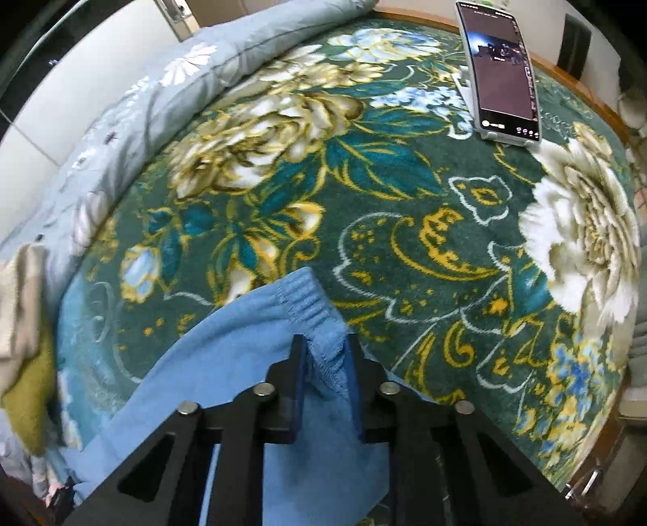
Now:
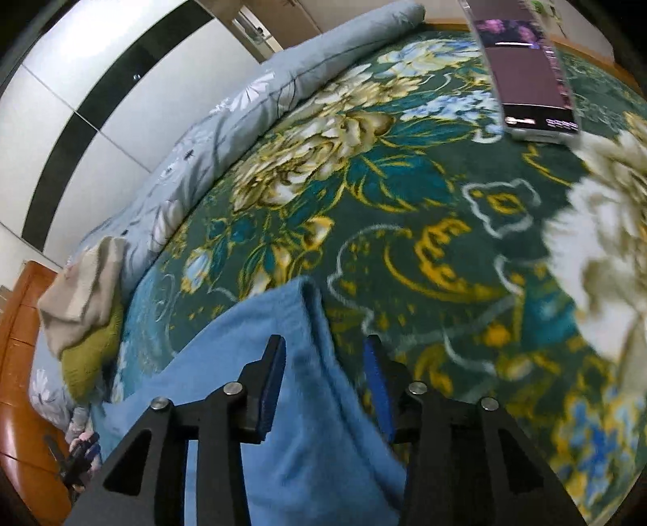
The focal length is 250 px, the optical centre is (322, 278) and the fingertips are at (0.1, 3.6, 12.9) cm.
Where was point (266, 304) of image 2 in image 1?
[270, 301]
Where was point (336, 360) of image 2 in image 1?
[369, 352]
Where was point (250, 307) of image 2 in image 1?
[248, 307]
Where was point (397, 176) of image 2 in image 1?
[383, 163]
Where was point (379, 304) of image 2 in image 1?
[398, 291]
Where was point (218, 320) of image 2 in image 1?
[200, 327]
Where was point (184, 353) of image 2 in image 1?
[159, 372]
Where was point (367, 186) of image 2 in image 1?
[353, 172]
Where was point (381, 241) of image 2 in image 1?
[384, 229]
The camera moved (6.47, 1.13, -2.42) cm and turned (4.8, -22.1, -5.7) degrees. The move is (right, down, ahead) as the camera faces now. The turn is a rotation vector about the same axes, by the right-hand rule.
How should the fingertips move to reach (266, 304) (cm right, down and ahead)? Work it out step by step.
Match in image 1: (270, 301)
Lens distortion: small
Corrected for the turn = (270, 301) rotated by (-4.8, 22.1, 5.7) degrees = (364, 322)
Parallax in x = 364 - 266 = 98 px
Pixels from centre = 364 - 322 = 42 px
Depth = (focal length * move right - pixels from centre * move ahead) / parallax = (250 * 6.47 - 42 * (-2.42)) / 98 = (1617.5 - (-101.64)) / 98 = 1719.14 / 98 = 17.5 cm
Right of the camera ~ -4.1 cm
Down from the camera ~ 1.8 cm
From the fingertips = (right, down, depth) - fingertips = (-4.1, 1.8, 17.5) - (0.1, 3.6, 12.9) = (-4.2, -1.8, 4.6) cm
Between the fingers? no
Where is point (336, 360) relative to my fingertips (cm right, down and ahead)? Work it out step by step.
Match in image 1: (369, 352)
Lens distortion: small
Corrected for the turn = (369, 352) rotated by (-4.8, 22.1, 5.7) degrees = (475, 401)
Parallax in x = 475 - 336 = 139 px
Pixels from centre = 475 - 322 = 153 px
Depth = (focal length * move right - pixels from centre * move ahead) / parallax = (250 * 6.47 - 153 * (-2.42)) / 139 = (1617.5 - (-370.26)) / 139 = 1987.76 / 139 = 14.3 cm
Right of the camera ~ 0.8 cm
Down from the camera ~ 4.9 cm
From the fingertips = (right, down, depth) - fingertips = (0.8, 4.9, 14.3) - (0.1, 3.6, 12.9) = (0.7, 1.3, 1.4) cm
Between the fingers? maybe
